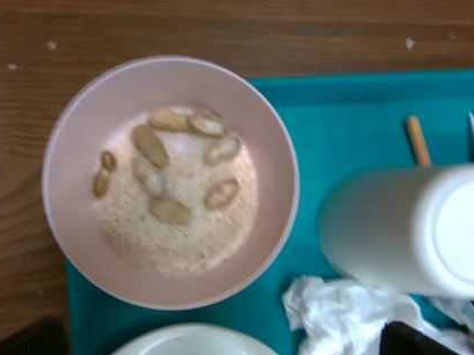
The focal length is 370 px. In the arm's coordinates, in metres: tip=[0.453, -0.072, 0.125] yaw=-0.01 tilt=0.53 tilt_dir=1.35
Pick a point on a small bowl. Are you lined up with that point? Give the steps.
Small bowl: pixel (154, 83)
Going straight down, the gripper lands at: (200, 281)
Error right in the image ≈ -0.025 m
Error up in the image ≈ 0.102 m
Image right, in the arm's axes = (cos(yaw), sin(yaw)) = (cos(-0.01), sin(-0.01)) = (1.000, -0.010)
Image up, in the arm's axes = (-sin(yaw), cos(yaw)) = (0.010, 1.000)
Move = error right · image right + error up · image up = -0.025 · (1.000, -0.010) + 0.102 · (0.010, 1.000) = (-0.024, 0.102) m
New position = tip + move = (0.453, -0.072) + (-0.024, 0.102) = (0.429, 0.030) m
Distance to move = √((-0.024)² + 0.102²) = 0.105 m
Lined up (within 0.02 m)? 0.105 ≥ 0.02, so no
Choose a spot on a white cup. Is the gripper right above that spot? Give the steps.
White cup: pixel (430, 230)
Going straight down, the gripper lands at: (200, 281)
Error right in the image ≈ 0.090 m
Error up in the image ≈ 0.028 m
Image right, in the arm's axes = (cos(yaw), sin(yaw)) = (cos(-0.01), sin(-0.01)) = (1.000, -0.010)
Image up, in the arm's axes = (-sin(yaw), cos(yaw)) = (0.010, 1.000)
Move = error right · image right + error up · image up = 0.090 · (1.000, -0.010) + 0.028 · (0.010, 1.000) = (0.090, 0.027) m
New position = tip + move = (0.453, -0.072) + (0.090, 0.027) = (0.543, -0.045) m
Distance to move = √(0.090² + 0.027²) = 0.094 m
Lined up (within 0.02 m)? 0.094 ≥ 0.02, so no
